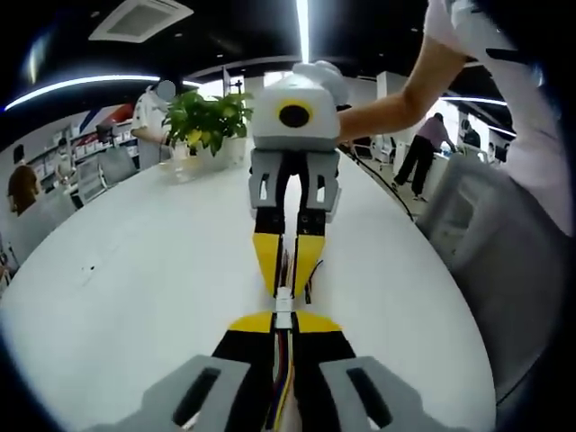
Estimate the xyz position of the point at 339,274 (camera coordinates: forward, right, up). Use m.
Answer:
(0.218, 0.064, -0.062)

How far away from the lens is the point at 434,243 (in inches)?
10.54

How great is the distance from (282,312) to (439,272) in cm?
23.6

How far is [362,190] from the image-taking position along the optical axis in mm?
463

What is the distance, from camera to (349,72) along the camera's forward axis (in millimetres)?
3975

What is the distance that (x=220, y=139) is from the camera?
22.65 inches

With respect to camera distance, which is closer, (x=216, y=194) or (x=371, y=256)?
(x=371, y=256)

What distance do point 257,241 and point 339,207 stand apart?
27.1 centimetres

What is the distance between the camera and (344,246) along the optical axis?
0.877 feet

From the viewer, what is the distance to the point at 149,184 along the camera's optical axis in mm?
616

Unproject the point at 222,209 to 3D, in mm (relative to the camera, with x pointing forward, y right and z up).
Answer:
(379, -133, 30)

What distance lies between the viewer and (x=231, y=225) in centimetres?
32.2

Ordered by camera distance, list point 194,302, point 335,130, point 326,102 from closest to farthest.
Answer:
point 326,102, point 335,130, point 194,302

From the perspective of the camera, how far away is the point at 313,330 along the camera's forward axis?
0.275 feet

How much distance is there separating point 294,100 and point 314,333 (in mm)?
149

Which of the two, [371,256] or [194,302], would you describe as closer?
[194,302]

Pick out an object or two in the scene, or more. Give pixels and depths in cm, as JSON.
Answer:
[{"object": "small white connector", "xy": [283, 305], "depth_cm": 12.3}, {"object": "potted plant", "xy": [210, 117], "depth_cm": 53.1}, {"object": "white table", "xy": [136, 297], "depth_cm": 17.2}]

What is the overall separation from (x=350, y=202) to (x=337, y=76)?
0.300m
